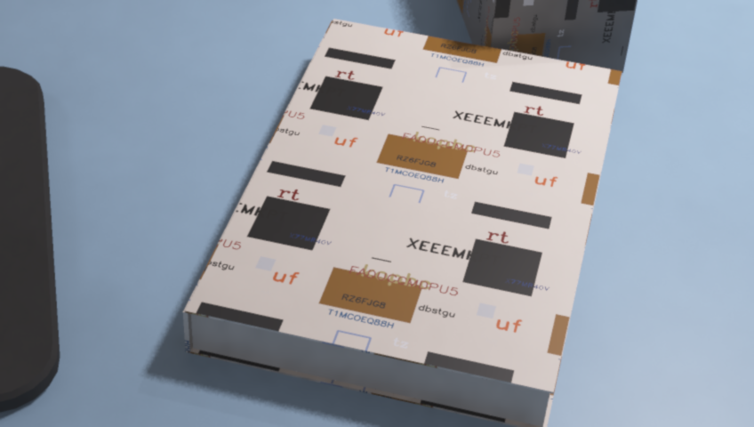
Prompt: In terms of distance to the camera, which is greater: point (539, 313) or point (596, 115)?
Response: Looks like point (596, 115).

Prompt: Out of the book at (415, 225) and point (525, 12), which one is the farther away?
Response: It's point (525, 12).

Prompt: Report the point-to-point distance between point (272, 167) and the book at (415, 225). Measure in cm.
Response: approx 7.2 cm

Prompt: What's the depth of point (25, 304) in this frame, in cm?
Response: Somewhere near 56.5 cm.

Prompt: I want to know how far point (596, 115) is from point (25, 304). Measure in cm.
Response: Around 27.4 cm, point to point.

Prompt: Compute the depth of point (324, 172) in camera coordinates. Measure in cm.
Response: Somewhere near 61.4 cm.

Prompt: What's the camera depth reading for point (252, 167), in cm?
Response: Somewhere near 65.2 cm.

